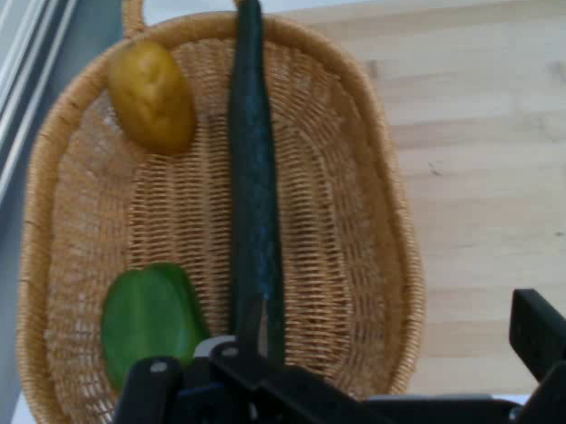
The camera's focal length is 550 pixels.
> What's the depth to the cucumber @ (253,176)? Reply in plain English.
From the look of it, the cucumber @ (253,176) is 39.3 cm from the camera.
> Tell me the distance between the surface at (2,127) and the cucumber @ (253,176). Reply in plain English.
Straight-line distance, the surface at (2,127) to the cucumber @ (253,176): 32.9 cm.
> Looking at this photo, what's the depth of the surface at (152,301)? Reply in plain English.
Seen from the camera, the surface at (152,301) lies at a depth of 38.2 cm.
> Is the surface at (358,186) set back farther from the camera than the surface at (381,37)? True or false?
false
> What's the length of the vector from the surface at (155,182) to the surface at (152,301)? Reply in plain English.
The segment joining the surface at (155,182) and the surface at (152,301) has a length of 12.3 cm.
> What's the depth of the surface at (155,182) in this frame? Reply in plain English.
From the viewpoint of this photo, the surface at (155,182) is 46.8 cm away.
